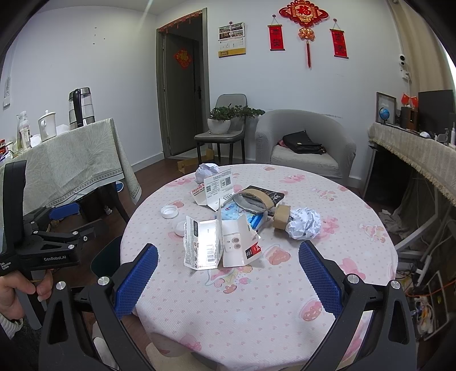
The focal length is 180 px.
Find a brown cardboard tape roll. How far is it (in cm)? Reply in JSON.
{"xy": [282, 210], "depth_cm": 23.9}
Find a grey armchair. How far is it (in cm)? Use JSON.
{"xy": [333, 165], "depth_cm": 100.5}
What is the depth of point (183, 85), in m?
2.349
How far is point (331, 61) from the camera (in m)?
1.055
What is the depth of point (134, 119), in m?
1.890
